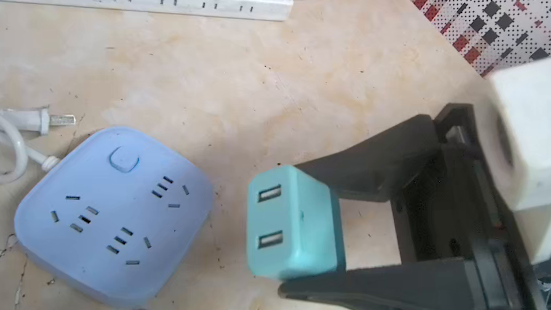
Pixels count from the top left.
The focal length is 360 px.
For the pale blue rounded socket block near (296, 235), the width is 41 mm.
